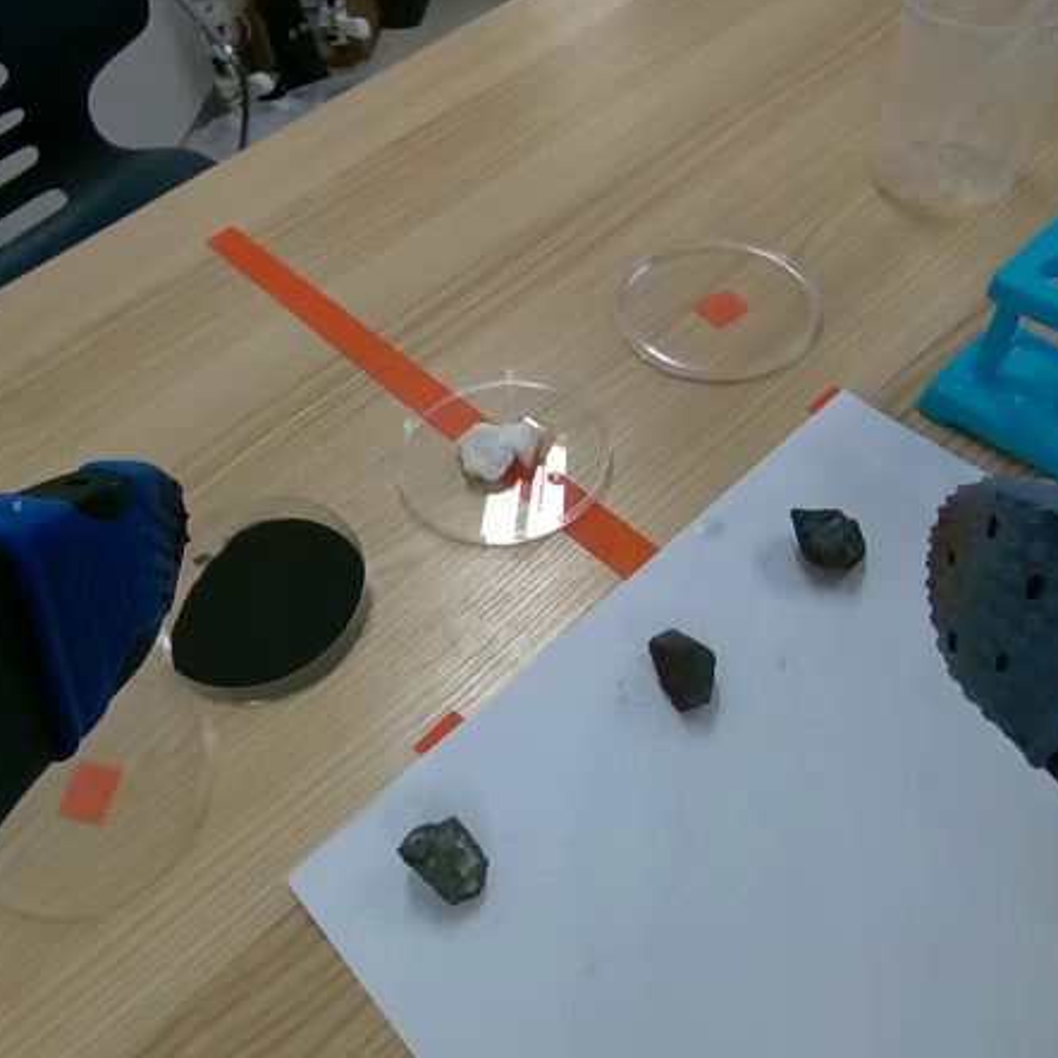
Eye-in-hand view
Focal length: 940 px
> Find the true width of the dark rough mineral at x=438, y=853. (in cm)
2cm wide.
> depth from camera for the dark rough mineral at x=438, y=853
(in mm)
It's about 286mm away.
